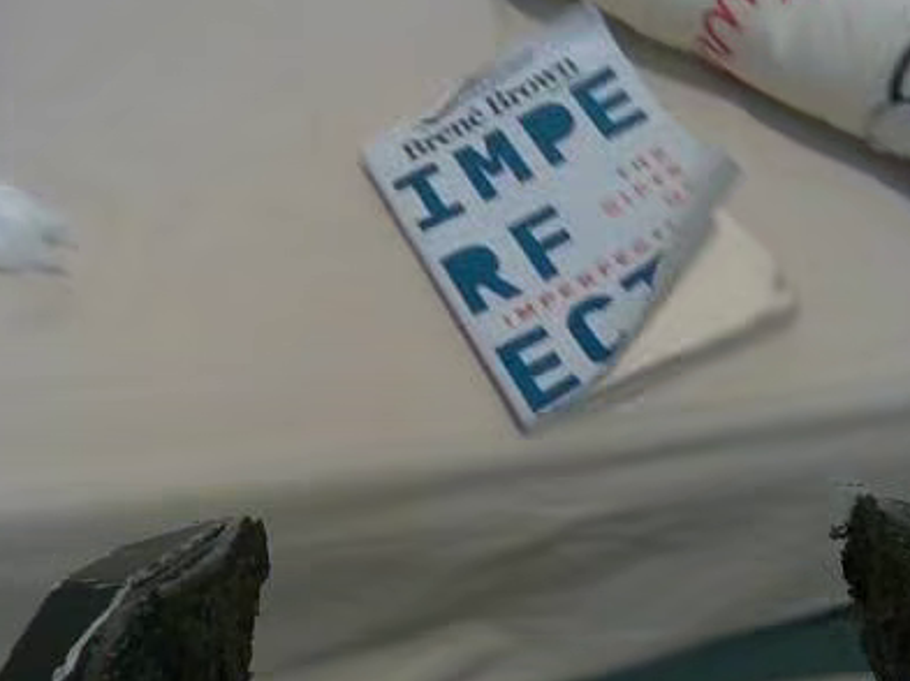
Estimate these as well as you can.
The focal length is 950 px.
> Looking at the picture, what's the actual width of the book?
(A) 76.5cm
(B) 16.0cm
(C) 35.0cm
(B) 16.0cm
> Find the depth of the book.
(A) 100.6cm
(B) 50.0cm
(B) 50.0cm
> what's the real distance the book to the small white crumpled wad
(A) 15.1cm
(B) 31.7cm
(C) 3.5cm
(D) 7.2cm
(B) 31.7cm
